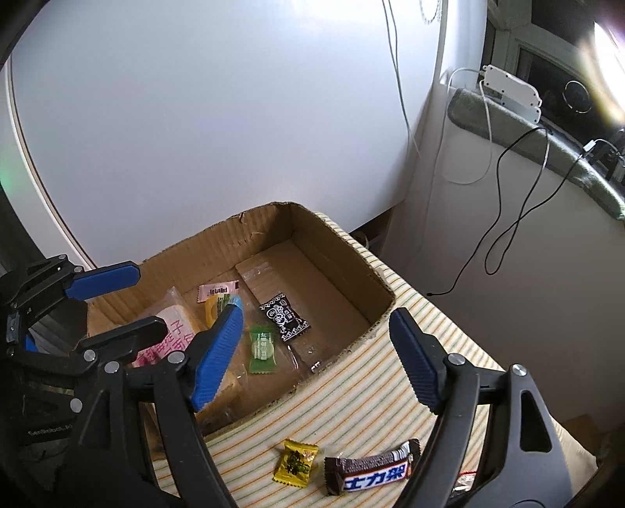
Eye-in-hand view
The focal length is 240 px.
The surface at (x=407, y=72) — depth in inches? No need to be exact. Tell me briefly.
Answer: About 12 inches from the camera.
Note to self: check how much farther the surface at (x=245, y=300) is from the camera than the surface at (x=238, y=410). In inches, please. No need to be exact. Answer in a sentence.
Answer: The gap is 3 inches.
Estimate how far from the lens the surface at (x=209, y=428) is. In inches, please. No need to be exact. Tell me briefly.
Answer: About 6 inches from the camera.
Depth to the surface at (x=285, y=442), please. In inches, please. No need to be exact. Tell me briefly.
Answer: Looks like 6 inches.
